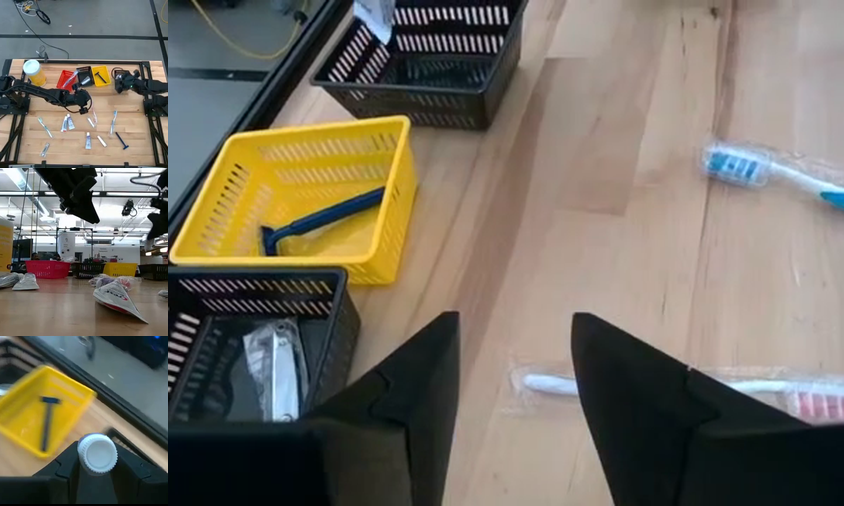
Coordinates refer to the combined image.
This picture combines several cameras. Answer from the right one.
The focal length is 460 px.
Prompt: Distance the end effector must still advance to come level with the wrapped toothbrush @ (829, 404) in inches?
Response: Around 3.1 inches.

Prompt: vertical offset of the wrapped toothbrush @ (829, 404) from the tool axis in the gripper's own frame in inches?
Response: 3.2 inches down.

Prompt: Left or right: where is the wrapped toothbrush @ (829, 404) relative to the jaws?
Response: Right.

